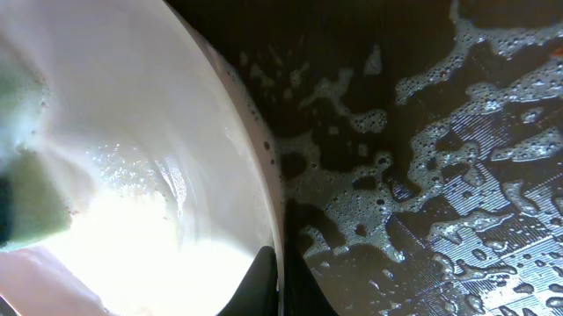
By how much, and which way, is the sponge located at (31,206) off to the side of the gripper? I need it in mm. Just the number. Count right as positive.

-118

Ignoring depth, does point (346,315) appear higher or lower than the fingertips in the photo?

lower

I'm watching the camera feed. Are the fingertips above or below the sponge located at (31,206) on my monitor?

below

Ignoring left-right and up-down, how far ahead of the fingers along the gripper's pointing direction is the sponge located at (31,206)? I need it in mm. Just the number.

40

